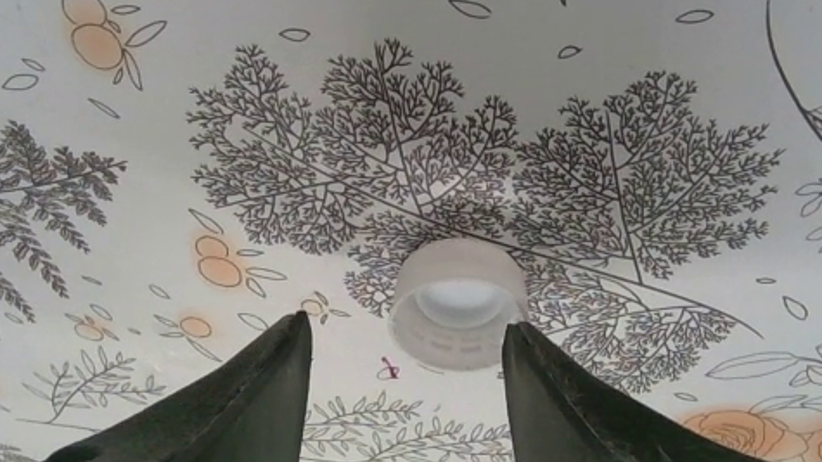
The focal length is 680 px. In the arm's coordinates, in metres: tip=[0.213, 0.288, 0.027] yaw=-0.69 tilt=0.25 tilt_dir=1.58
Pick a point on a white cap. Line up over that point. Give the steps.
White cap: at (457, 300)
Going straight down, the gripper lands at: (412, 302)
Gap right in the image ~ 0.010 m
Gap up in the image ~ 0.000 m
Image right, in the arm's axes = (cos(yaw), sin(yaw)) = (cos(-0.69), sin(-0.69)) = (0.771, -0.637)
Image up, in the arm's axes = (-sin(yaw), cos(yaw)) = (0.637, 0.771)
Move = gap right * image right + gap up * image up = 0.010 * (0.771, -0.637) + 0.000 * (0.637, 0.771) = (0.008, -0.006) m
New position = tip + move = (0.213, 0.288) + (0.008, -0.006) = (0.221, 0.282) m
Length of the move = sqrt(0.008**2 + (-0.006)**2) = 0.010 m
Lined up already (within 0.02 m)? 0.010 < 0.02, so yes
